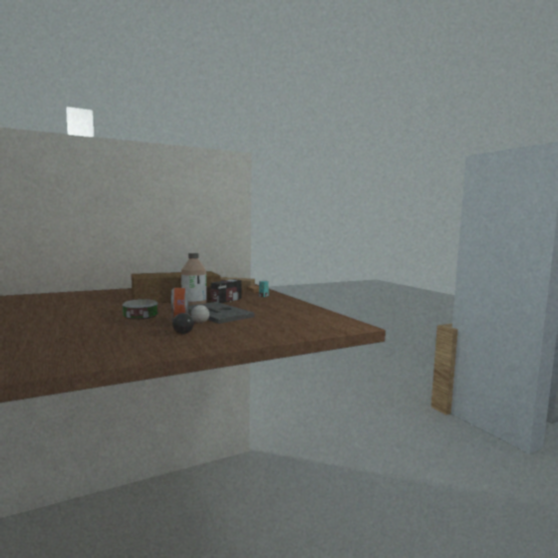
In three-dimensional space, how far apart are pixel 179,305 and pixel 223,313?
around 140 millimetres
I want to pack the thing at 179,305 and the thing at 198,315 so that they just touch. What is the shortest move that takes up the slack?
around 7 millimetres
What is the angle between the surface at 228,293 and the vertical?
around 0°
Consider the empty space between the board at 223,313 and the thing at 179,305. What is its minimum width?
around 39 millimetres
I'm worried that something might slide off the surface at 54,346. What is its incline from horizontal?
around 0°
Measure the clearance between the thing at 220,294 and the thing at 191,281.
around 16 millimetres
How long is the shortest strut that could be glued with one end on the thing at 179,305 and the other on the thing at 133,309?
around 58 millimetres
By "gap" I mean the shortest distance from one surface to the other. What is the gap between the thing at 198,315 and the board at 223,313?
around 10 millimetres
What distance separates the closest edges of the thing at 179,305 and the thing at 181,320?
around 26 millimetres
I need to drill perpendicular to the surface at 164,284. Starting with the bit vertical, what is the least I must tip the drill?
around 90°
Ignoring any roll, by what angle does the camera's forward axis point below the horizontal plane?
around 8°
